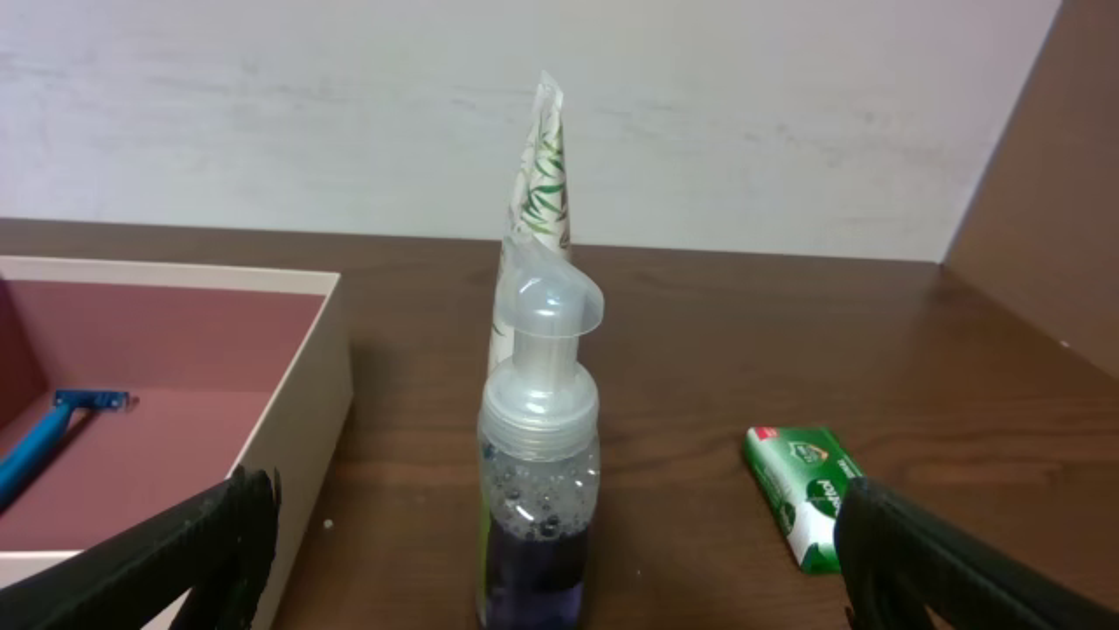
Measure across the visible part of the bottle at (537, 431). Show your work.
Actual size ~ 4.2 cm
Endpoints: (478, 430), (597, 434)
Size in pixels = sqrt((597 - 478)**2 + (434 - 430)**2) = 119 px
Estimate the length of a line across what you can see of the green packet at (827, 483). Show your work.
Actual size ~ 5.4 cm
Endpoints: (773, 510), (858, 469)
Size in pixels = sqrt((858 - 773)**2 + (510 - 469)**2) = 94 px
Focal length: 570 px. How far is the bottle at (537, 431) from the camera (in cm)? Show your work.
Distance = focal length * actual size / size in pixels = 570 * 4.2 / 119 = 20.1 cm
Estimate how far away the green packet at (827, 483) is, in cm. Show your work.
Distance = focal length * actual size / size in pixels = 570 * 5.4 / 94 = 32.7 cm
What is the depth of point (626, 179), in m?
0.588
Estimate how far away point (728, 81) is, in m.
0.543
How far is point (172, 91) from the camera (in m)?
0.511
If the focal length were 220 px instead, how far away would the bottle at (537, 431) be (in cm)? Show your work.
Distance = focal length * actual size / size in pixels = 220 * 4.2 / 119 = 7.8 cm
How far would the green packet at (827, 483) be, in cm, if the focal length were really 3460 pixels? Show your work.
Distance = focal length * actual size / size in pixels = 3460 * 5.4 / 94 = 198.8 cm
